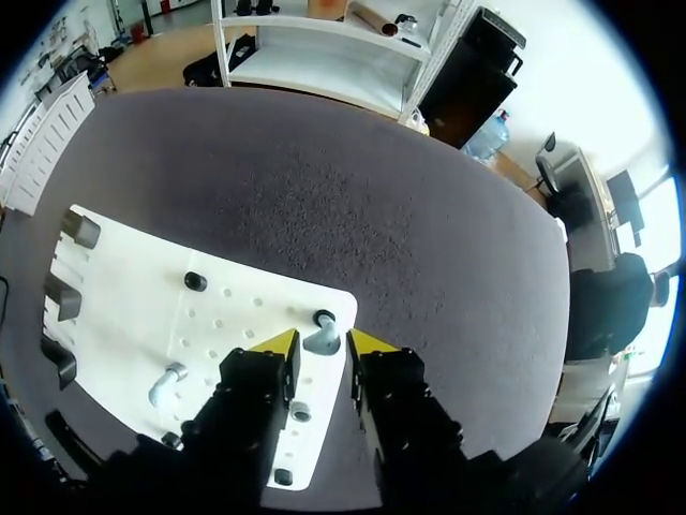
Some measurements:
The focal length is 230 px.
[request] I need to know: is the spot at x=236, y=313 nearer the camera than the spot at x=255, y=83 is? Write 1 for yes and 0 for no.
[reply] 1
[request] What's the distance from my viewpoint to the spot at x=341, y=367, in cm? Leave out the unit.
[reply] 12.7
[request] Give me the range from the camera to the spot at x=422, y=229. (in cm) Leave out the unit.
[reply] 17.1
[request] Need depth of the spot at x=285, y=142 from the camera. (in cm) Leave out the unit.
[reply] 17.4
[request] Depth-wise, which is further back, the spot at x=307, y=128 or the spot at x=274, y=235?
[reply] spot at x=307, y=128
